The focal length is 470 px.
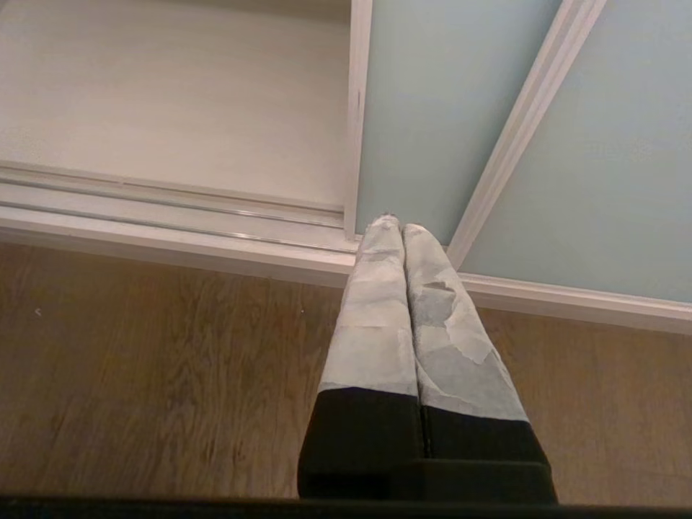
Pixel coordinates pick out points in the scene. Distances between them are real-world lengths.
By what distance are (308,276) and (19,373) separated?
44.5cm

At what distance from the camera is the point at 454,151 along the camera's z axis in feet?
1.666

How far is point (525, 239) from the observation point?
1.894ft

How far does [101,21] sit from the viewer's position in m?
0.889

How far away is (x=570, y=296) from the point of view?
67.8 cm

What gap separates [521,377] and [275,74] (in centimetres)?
66.6

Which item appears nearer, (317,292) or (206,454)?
(206,454)

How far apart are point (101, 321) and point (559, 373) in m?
0.707

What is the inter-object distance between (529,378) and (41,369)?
28.59 inches

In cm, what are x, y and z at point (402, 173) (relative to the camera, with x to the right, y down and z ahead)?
(6.8, -10.3, 55.4)

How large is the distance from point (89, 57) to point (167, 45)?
140 mm

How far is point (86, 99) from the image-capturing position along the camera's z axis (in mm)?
807

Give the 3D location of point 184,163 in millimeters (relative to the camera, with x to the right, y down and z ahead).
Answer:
(-262, -154, 757)

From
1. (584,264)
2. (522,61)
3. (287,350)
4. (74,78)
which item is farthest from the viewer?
(74,78)

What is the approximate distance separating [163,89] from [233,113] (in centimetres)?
13.6

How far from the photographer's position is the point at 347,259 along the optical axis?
697 mm

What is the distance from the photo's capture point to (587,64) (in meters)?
0.347

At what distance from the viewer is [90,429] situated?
2.137 feet

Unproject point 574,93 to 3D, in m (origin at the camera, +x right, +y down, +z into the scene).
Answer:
(0.186, -0.135, 0.372)

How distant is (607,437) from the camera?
66.6 centimetres

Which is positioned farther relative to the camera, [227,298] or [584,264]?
[227,298]

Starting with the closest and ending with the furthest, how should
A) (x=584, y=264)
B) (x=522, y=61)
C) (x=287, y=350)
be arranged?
(x=522, y=61)
(x=584, y=264)
(x=287, y=350)

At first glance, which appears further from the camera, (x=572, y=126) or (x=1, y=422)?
(x=1, y=422)
